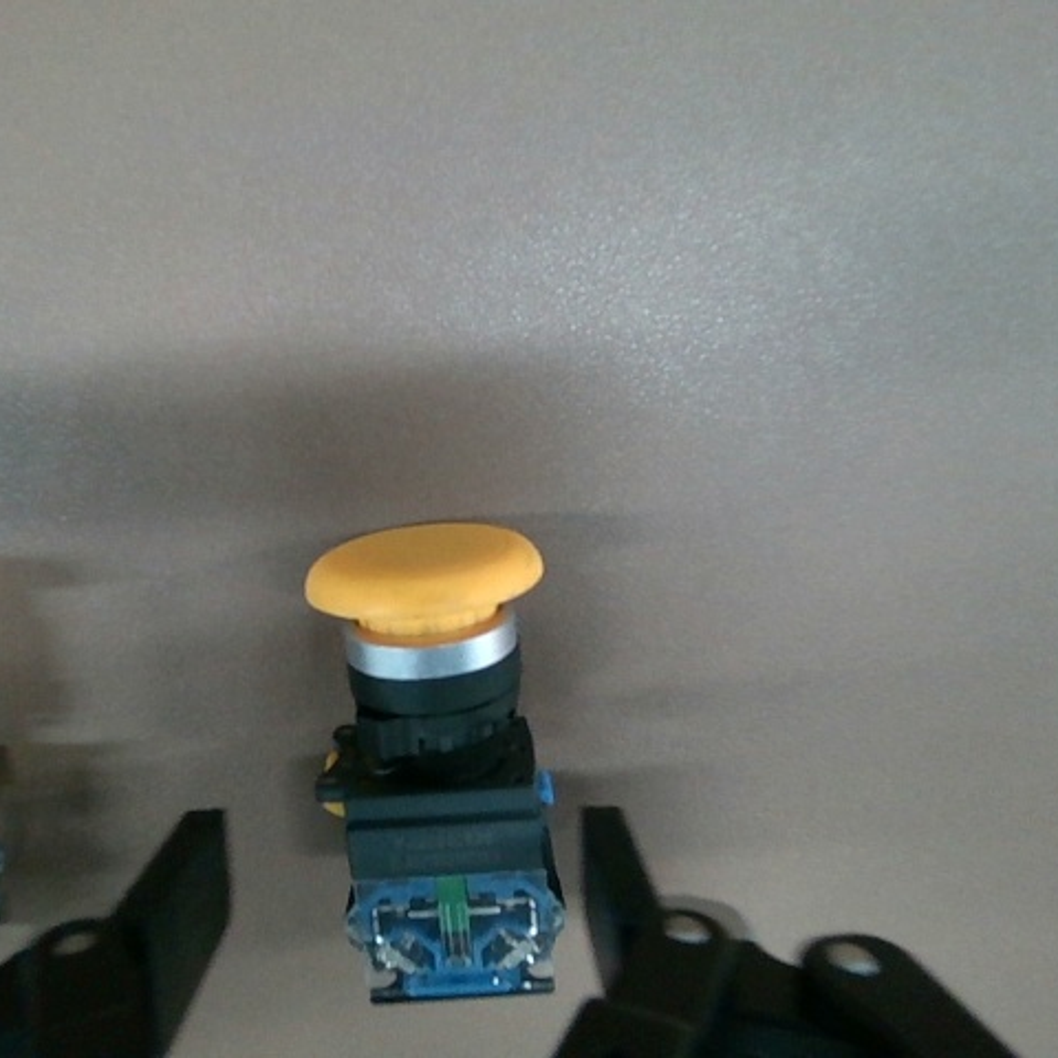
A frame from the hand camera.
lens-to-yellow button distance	5.4 in
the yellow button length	1.5 in
